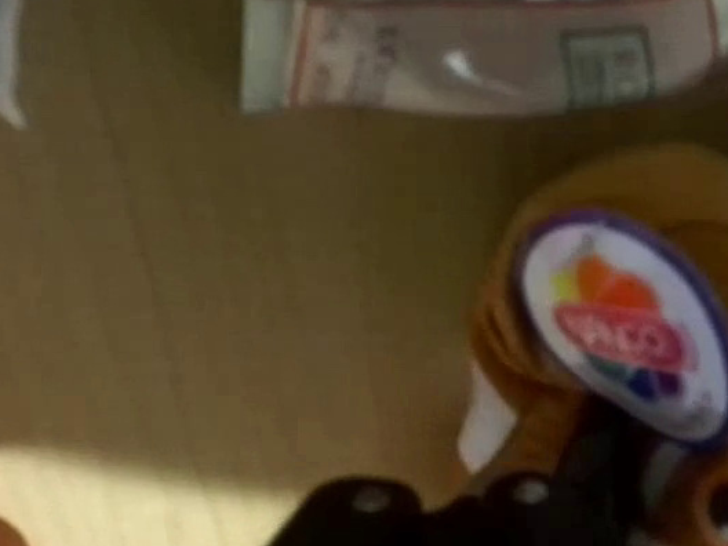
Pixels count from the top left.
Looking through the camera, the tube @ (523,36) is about 13.2 centimeters away.
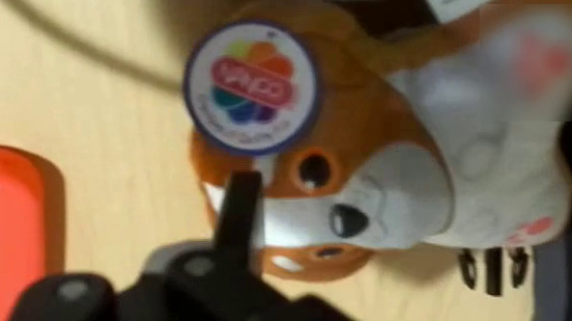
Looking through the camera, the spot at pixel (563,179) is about 22.9 centimeters away.
